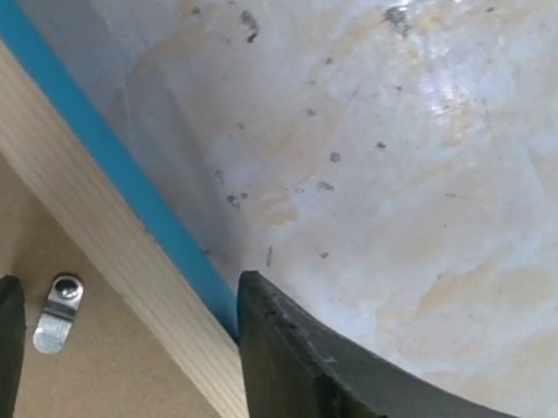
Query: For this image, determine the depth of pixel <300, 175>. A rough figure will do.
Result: 0.15m.
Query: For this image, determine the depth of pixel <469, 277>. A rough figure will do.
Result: 0.17m.
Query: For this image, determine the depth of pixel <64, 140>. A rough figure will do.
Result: 0.12m.
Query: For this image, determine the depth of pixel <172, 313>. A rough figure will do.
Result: 0.14m.
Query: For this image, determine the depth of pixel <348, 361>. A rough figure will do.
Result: 0.10m.
